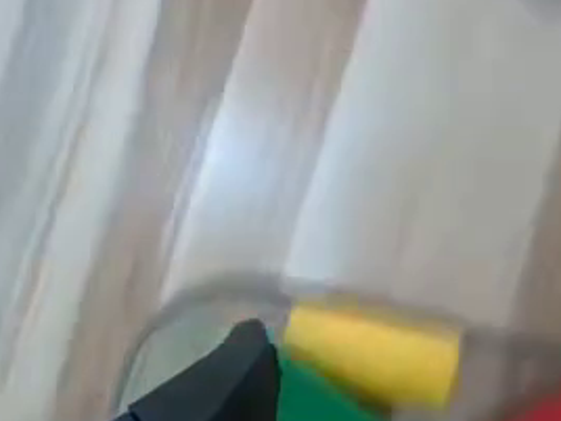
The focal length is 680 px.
distance camera to the spot at (415, 197): 26 cm
est. distance the spot at (434, 346) to the spot at (415, 197): 6 cm
est. distance the spot at (237, 97) to the spot at (199, 162): 3 cm
estimated depth of the spot at (237, 97): 27 cm
camera-to-spot at (434, 346) distance: 23 cm
the spot at (99, 399) range from camera: 27 cm
distance camera to the spot at (199, 162): 27 cm
